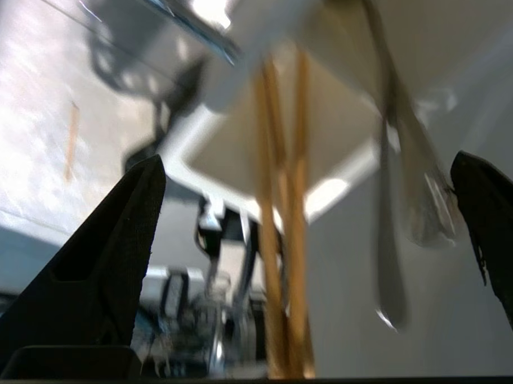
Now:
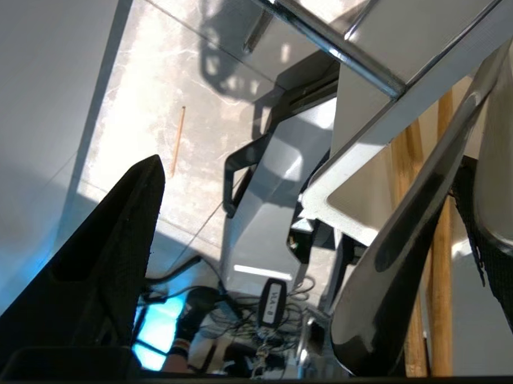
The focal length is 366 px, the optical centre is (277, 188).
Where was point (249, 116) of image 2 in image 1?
[149, 115]
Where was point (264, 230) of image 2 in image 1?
[170, 229]
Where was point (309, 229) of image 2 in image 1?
[218, 226]
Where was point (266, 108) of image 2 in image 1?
[166, 107]
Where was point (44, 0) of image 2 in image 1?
out of view
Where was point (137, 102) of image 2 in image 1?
[18, 100]
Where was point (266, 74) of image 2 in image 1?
[165, 72]
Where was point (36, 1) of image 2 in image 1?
out of view
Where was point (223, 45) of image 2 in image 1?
[116, 40]
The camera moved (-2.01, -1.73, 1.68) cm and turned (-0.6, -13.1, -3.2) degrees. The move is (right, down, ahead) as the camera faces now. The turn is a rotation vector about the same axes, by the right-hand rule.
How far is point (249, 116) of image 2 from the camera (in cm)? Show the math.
In image 1: (149, 115)
Lens distortion: small
With the camera's turn undone = (149, 115) rotated by (0.6, 13.1, 3.2) degrees = (241, 110)
Shift in x = 241 − 249 = -8 px, too small to triangulate
Depth ≈ 85.7 cm
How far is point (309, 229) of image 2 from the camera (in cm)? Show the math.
In image 1: (218, 226)
Lens distortion: small
With the camera's turn undone = (218, 226) rotated by (0.6, 13.1, 3.2) degrees = (300, 221)
Shift in x = 300 − 309 = -9 px, too small to triangulate
Depth ≈ 76.3 cm
